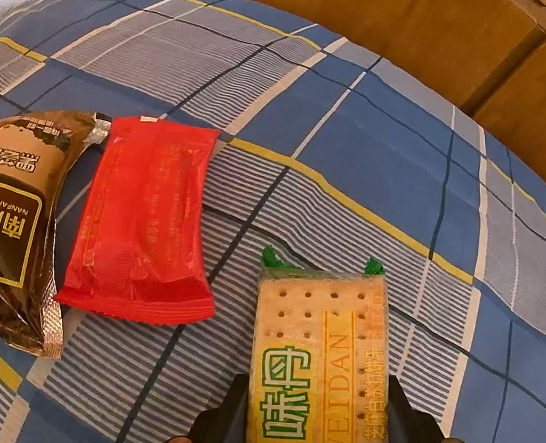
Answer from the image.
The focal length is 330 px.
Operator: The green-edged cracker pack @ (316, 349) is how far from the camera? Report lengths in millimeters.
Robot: Estimated at 100 millimeters.
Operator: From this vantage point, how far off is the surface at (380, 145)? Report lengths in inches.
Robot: 8.4 inches, roughly.
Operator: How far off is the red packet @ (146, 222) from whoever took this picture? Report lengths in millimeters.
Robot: About 123 millimeters from the camera.
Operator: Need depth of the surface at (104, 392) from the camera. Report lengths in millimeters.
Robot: Somewhere near 96 millimeters.
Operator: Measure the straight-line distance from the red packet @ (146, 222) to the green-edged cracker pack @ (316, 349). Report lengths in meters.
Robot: Estimated: 0.080 meters.
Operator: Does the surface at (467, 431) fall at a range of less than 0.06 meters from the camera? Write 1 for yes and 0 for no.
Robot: 0
